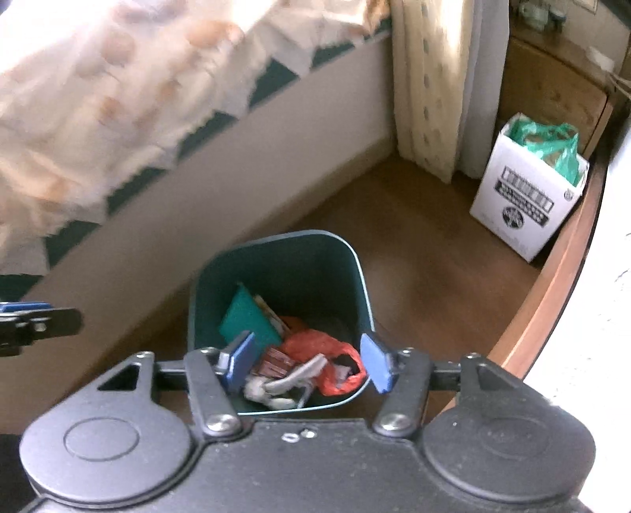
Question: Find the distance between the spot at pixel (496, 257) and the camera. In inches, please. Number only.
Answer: 23

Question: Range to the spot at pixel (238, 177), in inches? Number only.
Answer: 22

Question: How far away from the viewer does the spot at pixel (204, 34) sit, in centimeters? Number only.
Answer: 30

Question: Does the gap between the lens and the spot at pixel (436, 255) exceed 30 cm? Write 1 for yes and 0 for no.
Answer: 1

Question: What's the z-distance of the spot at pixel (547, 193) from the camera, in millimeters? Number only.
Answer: 413

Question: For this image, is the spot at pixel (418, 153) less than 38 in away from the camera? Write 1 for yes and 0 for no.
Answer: 1

